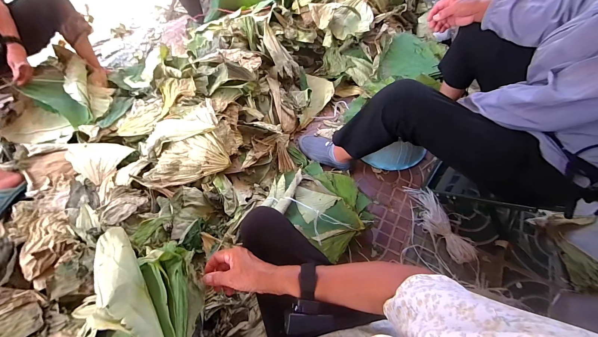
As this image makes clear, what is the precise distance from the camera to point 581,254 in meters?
0.858

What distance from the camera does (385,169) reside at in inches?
42.59

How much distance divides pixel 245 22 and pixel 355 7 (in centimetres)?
53.6

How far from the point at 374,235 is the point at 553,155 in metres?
0.537

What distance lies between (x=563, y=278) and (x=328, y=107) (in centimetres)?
106.5

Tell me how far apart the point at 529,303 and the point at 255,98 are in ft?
3.971

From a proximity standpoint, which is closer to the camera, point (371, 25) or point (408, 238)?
point (408, 238)

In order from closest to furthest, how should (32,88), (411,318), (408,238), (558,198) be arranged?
(411,318)
(558,198)
(408,238)
(32,88)

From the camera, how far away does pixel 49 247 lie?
73.6 centimetres

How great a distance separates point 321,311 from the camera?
38.6 cm

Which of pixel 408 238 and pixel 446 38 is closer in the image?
pixel 408 238

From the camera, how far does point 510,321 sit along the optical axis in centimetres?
21.5

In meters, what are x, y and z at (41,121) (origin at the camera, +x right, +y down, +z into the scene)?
(-1.065, -0.194, 1.072)

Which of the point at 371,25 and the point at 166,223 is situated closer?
the point at 166,223

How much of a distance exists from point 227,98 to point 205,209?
0.482 meters

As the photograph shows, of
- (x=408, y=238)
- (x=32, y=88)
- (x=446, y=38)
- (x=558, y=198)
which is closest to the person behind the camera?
(x=558, y=198)

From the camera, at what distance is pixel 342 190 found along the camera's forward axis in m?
0.949

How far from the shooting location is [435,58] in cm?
128.1

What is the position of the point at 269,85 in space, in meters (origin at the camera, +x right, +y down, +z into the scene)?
(-0.131, -0.364, 1.140)

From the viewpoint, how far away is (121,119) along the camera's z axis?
3.647 ft

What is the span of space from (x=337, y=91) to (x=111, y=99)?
1.073 meters

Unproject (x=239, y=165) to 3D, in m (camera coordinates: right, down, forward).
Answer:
(-0.224, -0.011, 0.982)

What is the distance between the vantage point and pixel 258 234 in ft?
1.537
